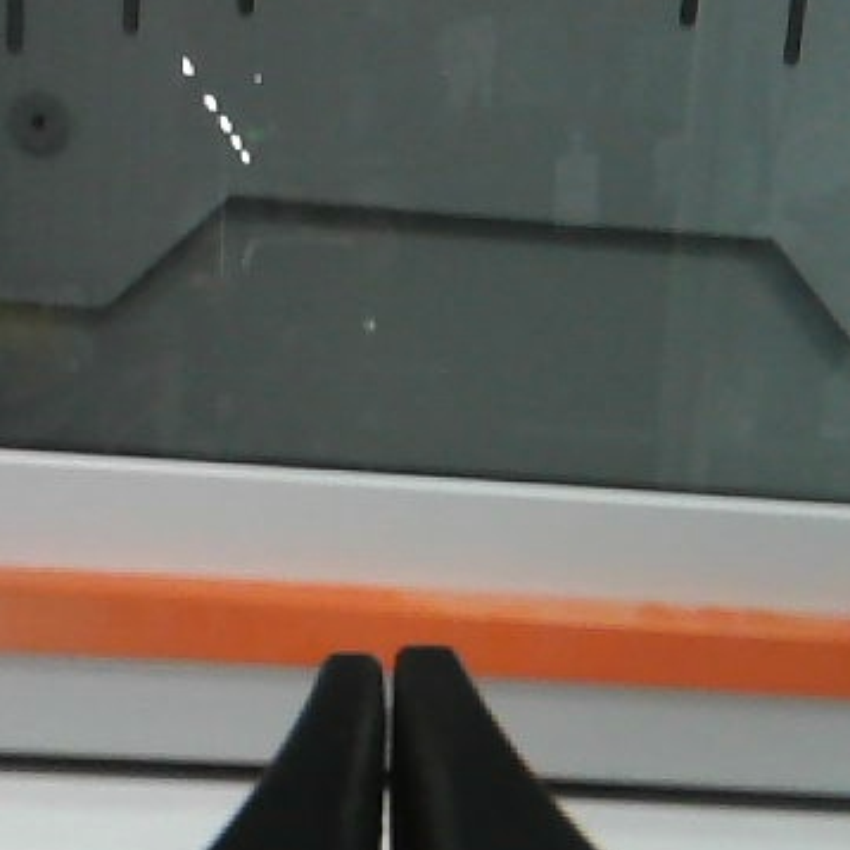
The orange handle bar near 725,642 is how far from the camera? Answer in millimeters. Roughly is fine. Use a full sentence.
Along the camera's viewing axis, the orange handle bar near 725,642 is 381 mm out.
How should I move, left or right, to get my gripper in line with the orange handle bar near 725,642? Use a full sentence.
Relative to the end effector, the orange handle bar near 725,642 falls on the right.
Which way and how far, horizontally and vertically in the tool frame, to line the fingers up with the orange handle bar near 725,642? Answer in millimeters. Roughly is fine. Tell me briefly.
Go 114 mm right and 131 mm down.
